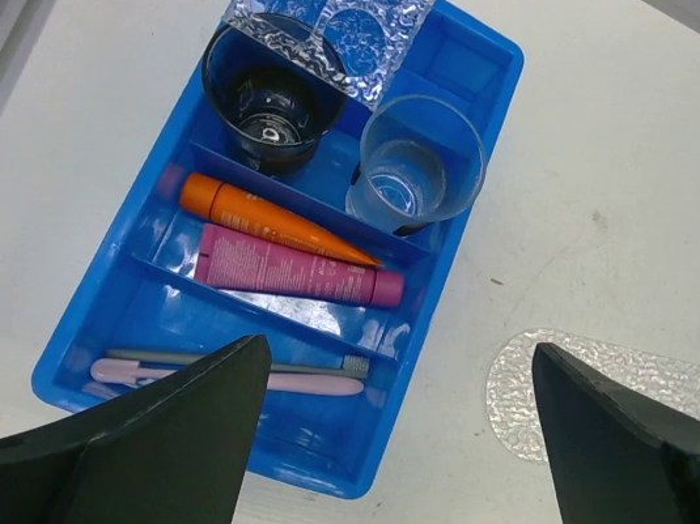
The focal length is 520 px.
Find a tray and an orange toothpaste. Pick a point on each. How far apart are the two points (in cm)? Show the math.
Tray: at (138, 298), depth: about 35.9 cm
Orange toothpaste: at (207, 197), depth: about 35.1 cm
Offset in the image plane: about 8.7 cm
Depth offset = 35.9 - 35.1 = 0.8 cm
Total distance = sqrt(offset in the image plane^2 + depth offset^2) = sqrt(8.7^2 + 0.8^2) = 8.7 cm
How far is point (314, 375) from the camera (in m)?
0.38
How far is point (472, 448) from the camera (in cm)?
42.9
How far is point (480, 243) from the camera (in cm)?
45.4
